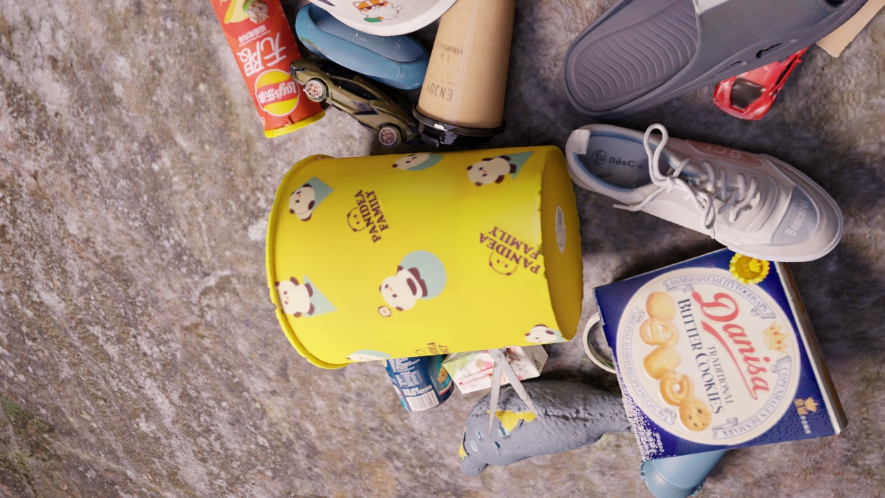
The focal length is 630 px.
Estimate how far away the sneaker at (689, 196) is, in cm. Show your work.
Edges: (566, 142), (843, 233)
True size parallel to the image plane ≈ 25.1 cm
Apparent size = √((843 − 566)² + (233 − 142)²) = 292 px
Depth = focal length × true size ÷ apparent size = 630 × 25.1 ÷ 292 = 54.2 cm
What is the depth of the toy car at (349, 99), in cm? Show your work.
Edges: (293, 61), (420, 140)
True size parallel to the image plane ≈ 15.5 cm
Apparent size = √((420 − 293)² + (140 − 61)²) = 150 px
Depth = focal length × true size ÷ apparent size = 630 × 15.5 ÷ 150 = 65.1 cm
